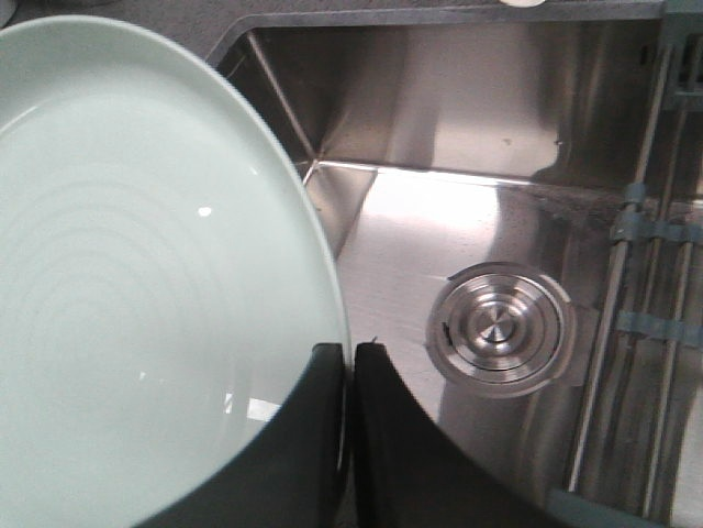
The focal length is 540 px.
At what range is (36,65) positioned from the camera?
18.2 centimetres

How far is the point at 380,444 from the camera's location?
77 millimetres

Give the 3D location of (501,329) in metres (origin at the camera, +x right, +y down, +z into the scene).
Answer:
(0.141, 0.081, 0.513)

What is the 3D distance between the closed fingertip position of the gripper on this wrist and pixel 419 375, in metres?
0.41

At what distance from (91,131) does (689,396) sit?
0.45 meters

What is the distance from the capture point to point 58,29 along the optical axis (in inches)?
6.71

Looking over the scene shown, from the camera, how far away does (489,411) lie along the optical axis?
0.47 m

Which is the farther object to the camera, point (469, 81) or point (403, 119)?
point (403, 119)

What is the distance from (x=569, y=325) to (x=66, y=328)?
0.43m

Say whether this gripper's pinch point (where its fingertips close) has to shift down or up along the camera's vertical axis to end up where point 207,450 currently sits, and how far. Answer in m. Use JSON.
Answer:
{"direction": "down", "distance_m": 0.031}

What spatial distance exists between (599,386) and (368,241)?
36.2 cm

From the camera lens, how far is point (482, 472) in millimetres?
71

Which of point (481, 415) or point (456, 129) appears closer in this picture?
point (481, 415)

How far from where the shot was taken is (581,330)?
0.49 meters

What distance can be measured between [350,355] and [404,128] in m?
0.52

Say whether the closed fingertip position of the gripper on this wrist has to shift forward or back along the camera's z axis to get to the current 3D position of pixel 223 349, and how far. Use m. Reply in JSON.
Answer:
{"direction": "forward", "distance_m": 0.044}

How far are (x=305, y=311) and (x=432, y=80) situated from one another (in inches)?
16.82

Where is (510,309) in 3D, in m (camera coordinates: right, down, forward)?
(0.152, 0.063, 0.520)

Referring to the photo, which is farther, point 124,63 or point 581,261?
point 581,261

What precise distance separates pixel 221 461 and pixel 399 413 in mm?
90

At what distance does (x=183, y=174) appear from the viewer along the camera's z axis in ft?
0.57

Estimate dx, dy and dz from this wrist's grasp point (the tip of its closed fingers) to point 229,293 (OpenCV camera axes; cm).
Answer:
(-3.7, -1.5, 4.6)

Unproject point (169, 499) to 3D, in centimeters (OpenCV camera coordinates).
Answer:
(-5.3, 7.5, 16.1)

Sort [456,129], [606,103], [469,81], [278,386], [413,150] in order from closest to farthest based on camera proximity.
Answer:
[278,386] → [606,103] → [469,81] → [456,129] → [413,150]

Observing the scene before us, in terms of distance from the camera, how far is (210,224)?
171 millimetres

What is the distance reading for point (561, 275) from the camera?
52.2cm

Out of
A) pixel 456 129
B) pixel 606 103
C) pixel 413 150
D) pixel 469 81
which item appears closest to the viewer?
pixel 606 103
